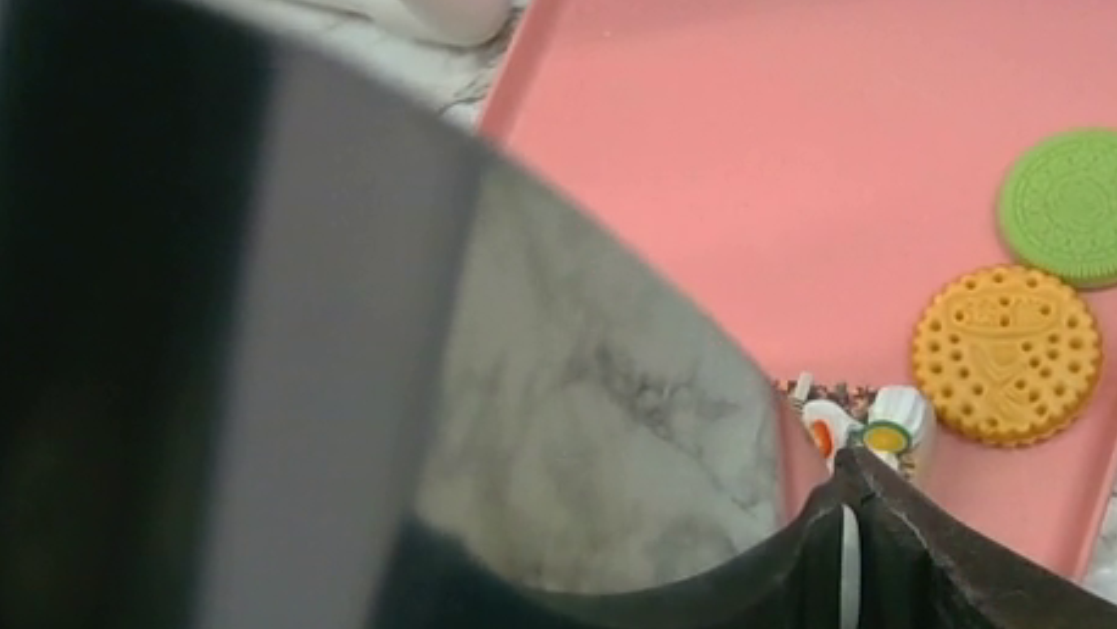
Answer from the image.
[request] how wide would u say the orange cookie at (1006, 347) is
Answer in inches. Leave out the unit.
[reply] 1.9
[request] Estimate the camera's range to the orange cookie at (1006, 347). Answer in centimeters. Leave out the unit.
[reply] 25.1
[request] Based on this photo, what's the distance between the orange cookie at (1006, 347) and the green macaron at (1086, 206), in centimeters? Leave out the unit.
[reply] 4.5
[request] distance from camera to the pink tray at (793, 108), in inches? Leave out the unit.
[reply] 11.8
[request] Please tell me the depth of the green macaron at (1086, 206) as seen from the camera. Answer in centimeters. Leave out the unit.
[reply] 25.7
